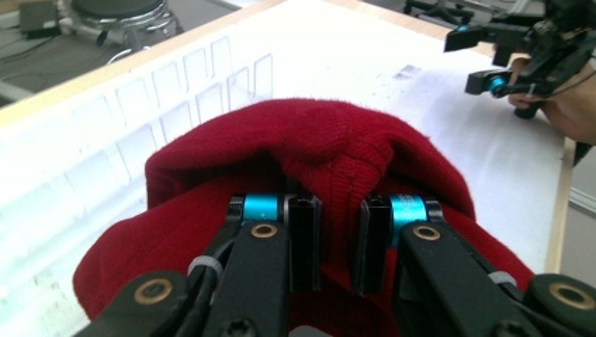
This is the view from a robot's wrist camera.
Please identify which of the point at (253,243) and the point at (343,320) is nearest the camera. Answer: Going with the point at (253,243).
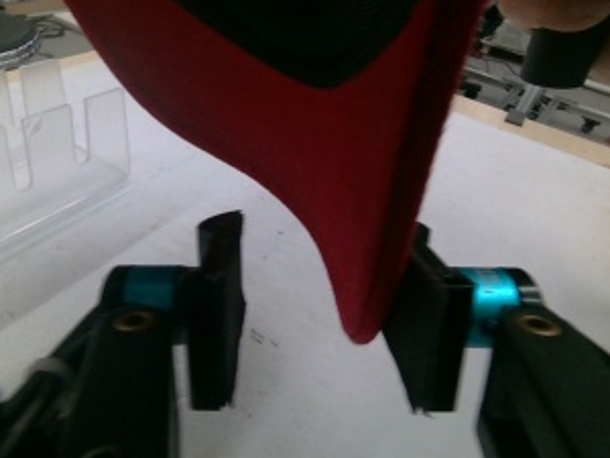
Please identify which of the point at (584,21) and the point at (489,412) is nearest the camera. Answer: Going with the point at (489,412).
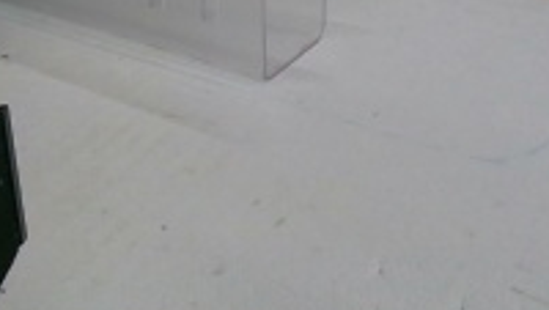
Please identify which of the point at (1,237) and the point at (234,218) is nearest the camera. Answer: Going with the point at (1,237).
